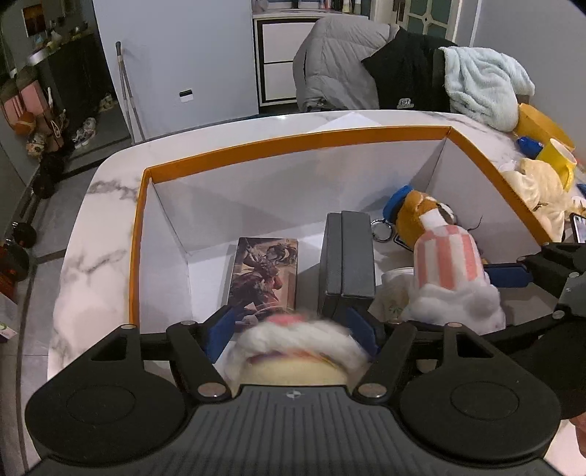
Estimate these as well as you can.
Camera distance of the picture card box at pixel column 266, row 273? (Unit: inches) 9 in
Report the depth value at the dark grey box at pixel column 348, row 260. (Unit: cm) 18 cm
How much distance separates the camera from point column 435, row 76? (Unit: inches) 20 in
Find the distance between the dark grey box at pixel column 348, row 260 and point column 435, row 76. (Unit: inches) 25 in
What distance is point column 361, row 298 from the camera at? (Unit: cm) 17 cm
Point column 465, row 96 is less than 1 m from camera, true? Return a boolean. true
